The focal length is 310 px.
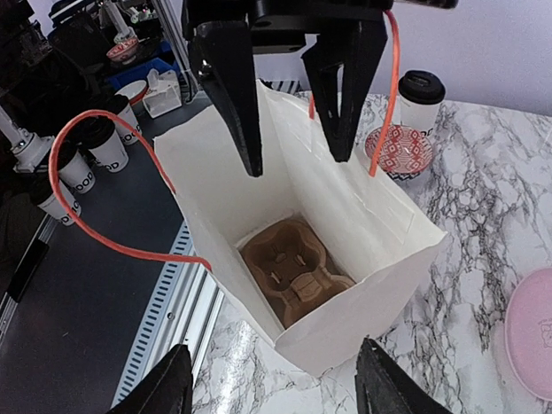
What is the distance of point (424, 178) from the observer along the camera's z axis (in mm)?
497

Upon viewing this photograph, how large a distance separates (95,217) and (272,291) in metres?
0.456

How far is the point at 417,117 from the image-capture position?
0.494 meters

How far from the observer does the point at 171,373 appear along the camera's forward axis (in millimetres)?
74

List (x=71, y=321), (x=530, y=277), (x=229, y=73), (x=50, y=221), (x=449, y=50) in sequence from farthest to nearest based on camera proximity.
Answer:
(x=50, y=221), (x=449, y=50), (x=71, y=321), (x=530, y=277), (x=229, y=73)

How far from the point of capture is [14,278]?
53.3cm

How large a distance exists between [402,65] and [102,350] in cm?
85.0

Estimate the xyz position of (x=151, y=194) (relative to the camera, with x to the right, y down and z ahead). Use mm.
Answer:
(-258, -26, 601)

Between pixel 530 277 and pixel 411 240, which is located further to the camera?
pixel 530 277

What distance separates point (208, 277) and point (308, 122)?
0.314m

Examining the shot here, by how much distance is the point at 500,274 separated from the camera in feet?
1.213

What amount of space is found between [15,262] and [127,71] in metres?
0.636

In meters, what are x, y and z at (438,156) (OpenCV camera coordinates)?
(0.308, -0.095, 0.521)

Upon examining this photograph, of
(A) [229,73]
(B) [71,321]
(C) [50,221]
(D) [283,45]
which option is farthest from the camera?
(C) [50,221]

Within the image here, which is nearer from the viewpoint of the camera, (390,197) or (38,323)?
(390,197)

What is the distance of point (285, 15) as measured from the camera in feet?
0.382

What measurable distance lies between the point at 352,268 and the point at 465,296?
19.0cm

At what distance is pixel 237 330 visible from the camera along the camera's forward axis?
0.407 metres

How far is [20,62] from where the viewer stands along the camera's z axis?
190.4cm

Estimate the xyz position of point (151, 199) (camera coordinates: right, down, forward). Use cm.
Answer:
(-25.7, -1.6, 59.5)

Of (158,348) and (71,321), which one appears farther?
(71,321)

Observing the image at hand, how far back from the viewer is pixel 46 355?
420 millimetres

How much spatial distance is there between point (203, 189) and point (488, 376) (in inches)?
17.08
